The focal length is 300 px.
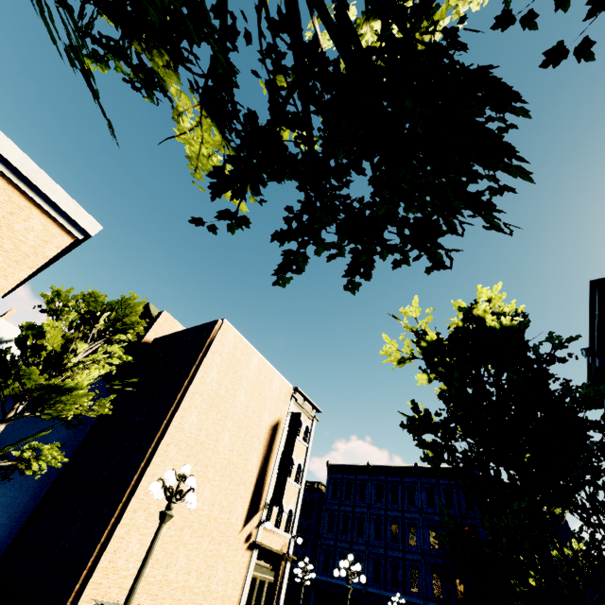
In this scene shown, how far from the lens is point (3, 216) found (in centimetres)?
957

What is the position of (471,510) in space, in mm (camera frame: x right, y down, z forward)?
(14555, 17980, 26094)

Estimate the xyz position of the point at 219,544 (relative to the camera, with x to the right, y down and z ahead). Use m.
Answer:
(-3.62, 10.57, 13.23)

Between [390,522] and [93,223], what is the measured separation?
3336 cm

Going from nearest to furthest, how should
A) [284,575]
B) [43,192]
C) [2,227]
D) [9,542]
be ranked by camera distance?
[2,227]
[43,192]
[9,542]
[284,575]

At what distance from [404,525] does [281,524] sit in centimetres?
1719

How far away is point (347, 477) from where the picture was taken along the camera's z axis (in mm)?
33219

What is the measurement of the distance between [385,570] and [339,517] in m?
5.95

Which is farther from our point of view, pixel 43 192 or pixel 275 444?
pixel 275 444

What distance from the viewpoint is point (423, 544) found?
2603cm

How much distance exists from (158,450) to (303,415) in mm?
10945

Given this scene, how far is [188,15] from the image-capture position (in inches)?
49.6

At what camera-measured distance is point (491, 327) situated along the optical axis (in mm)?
8102

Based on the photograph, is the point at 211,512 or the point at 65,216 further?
the point at 211,512

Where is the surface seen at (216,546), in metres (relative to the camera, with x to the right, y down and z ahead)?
(-3.70, 10.58, 13.09)

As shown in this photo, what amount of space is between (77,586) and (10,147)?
14.0m

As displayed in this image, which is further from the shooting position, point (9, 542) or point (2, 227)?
point (9, 542)

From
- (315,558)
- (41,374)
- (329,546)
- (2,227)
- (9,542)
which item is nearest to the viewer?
(2,227)

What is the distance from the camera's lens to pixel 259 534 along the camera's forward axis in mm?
15102

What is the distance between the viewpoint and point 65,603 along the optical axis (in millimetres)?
8891

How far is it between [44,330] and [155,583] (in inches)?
391

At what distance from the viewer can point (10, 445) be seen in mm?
10594

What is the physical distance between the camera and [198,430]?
13.7 meters
